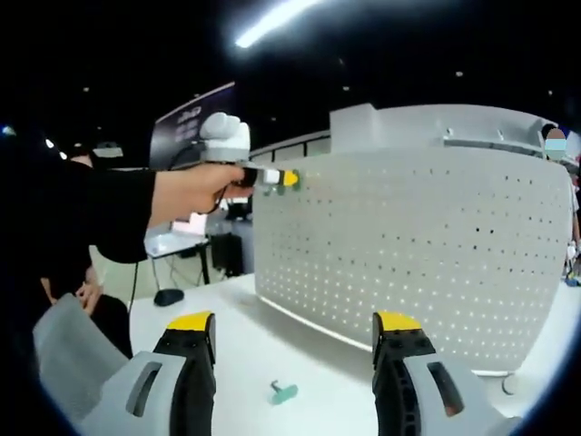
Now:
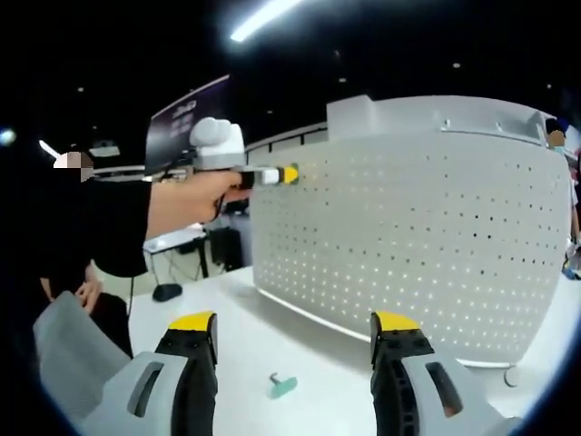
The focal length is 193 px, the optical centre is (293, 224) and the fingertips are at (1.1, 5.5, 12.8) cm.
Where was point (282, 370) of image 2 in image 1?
[283, 378]
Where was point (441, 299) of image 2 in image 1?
[441, 310]
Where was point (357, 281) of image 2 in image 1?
[358, 291]
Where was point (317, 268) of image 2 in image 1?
[319, 278]
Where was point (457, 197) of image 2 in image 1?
[458, 210]
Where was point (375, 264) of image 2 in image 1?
[376, 275]
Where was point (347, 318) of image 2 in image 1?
[348, 327]
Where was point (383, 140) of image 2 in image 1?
[386, 153]
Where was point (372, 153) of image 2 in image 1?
[375, 166]
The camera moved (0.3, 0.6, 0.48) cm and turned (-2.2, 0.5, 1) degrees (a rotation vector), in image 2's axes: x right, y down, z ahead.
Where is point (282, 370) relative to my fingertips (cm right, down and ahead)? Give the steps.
Same point in image 1: (283, 378)
Lens distortion: too large to triangulate
Depth ≈ 24.6 cm
Right of the camera ≈ -1.8 cm
Down from the camera ≈ 23.7 cm
Offset = (right, down, depth) − fingertips = (-1.8, 23.7, 24.6) − (1.1, 5.5, 12.8) = (-2.9, 18.2, 11.8) cm
Between the fingers? no
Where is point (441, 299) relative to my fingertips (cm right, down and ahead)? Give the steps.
Same point in image 1: (441, 310)
Lens distortion: too large to triangulate
Depth ≈ 21.2 cm
Right of the camera ≈ 22.6 cm
Down from the camera ≈ 11.4 cm
Offset = (right, down, depth) − fingertips = (22.6, 11.4, 21.2) − (1.1, 5.5, 12.8) = (21.5, 5.9, 8.4) cm
Between the fingers? no
